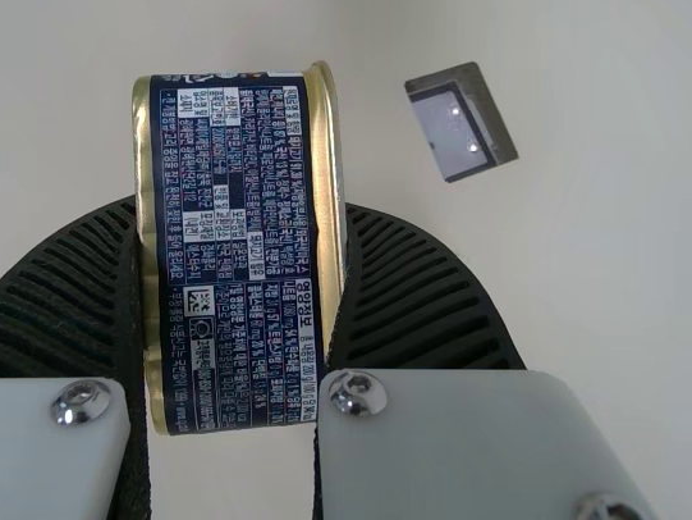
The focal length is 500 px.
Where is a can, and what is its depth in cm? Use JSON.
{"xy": [241, 203], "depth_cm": 11.1}
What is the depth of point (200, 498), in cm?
21.9
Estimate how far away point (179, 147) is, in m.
0.11
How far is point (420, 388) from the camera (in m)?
0.06
